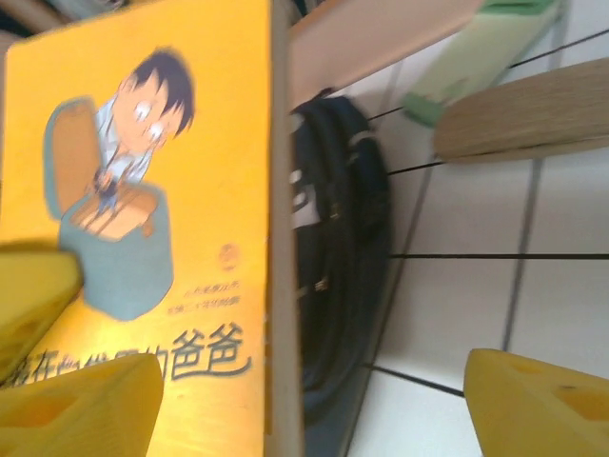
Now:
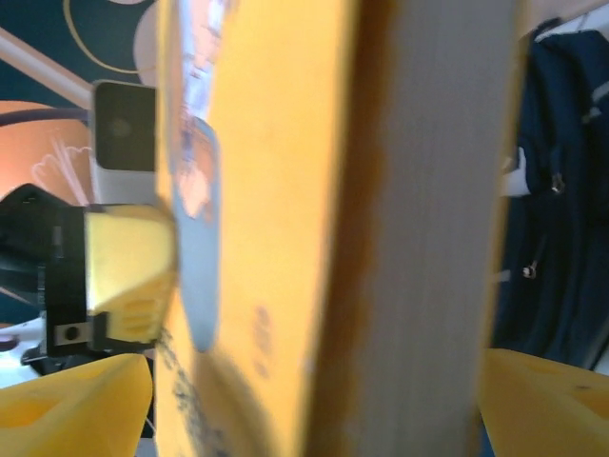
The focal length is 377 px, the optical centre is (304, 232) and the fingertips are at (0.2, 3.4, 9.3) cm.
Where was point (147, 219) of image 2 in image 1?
out of view
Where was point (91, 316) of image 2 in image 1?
out of view
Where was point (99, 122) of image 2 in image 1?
out of view
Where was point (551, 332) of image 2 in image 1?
[339, 334]
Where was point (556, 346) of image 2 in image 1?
[342, 346]
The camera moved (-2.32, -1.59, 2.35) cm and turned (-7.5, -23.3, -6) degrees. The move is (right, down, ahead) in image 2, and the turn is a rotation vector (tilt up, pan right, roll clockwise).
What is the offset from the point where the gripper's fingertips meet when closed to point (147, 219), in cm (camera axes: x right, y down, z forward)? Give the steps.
Match in image 1: out of view, so can't triangulate
Depth ≈ 11.5 cm
Right of the camera = (x - centre x) × depth / focal length = (147 - 304) × 11.5 / 377 = -4.8 cm
Down from the camera = (y - centre y) × depth / focal length = (219 - 232) × 11.5 / 377 = -0.4 cm
Offset = (right, down, depth) - fingertips = (-4.8, -0.4, 11.5) - (0.2, 3.4, 9.3) = (-5.0, -3.8, 2.2) cm
Between the fingers? no
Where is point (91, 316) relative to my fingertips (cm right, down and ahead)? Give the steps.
Match in image 1: out of view, so can't triangulate
Depth ≈ 11.8 cm
Right of the camera = (x - centre x) × depth / focal length = (91 - 304) × 11.8 / 377 = -6.7 cm
Down from the camera = (y - centre y) × depth / focal length = (316 - 232) × 11.8 / 377 = 2.6 cm
Offset = (right, down, depth) - fingertips = (-6.7, 2.6, 11.8) - (0.2, 3.4, 9.3) = (-6.9, -0.8, 2.5) cm
Between the fingers? no
